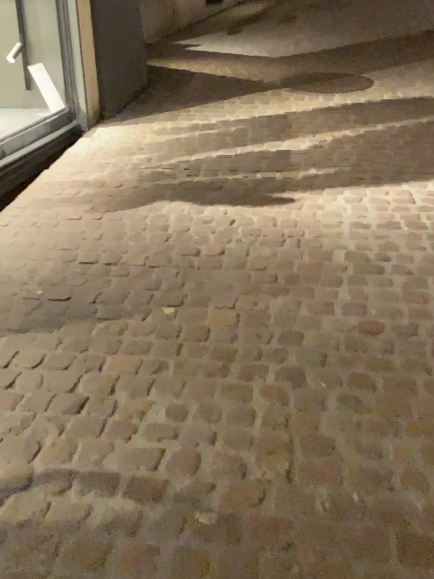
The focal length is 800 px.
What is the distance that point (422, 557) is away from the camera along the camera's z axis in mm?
1734

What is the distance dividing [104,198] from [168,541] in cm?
229

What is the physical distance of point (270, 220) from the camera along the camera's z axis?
138 inches

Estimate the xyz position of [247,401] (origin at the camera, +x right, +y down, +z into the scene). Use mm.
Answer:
(88, 318, 2284)

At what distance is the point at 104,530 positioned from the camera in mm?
1850

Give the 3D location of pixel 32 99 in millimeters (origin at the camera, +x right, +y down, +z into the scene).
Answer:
(-1126, -1158, 4844)

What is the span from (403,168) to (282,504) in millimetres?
2596

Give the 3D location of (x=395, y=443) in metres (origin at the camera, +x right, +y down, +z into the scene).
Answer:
(0.46, 0.40, 2.09)

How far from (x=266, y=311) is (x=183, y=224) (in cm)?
88

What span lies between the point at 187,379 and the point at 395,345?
26.4 inches

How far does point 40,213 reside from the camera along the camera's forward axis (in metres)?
3.69

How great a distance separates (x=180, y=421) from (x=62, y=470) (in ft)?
1.13

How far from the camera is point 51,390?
2384 mm

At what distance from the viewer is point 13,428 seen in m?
2.22

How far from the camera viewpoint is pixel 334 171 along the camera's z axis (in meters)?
4.08

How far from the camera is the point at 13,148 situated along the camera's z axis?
13.7ft

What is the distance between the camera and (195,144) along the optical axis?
456 centimetres
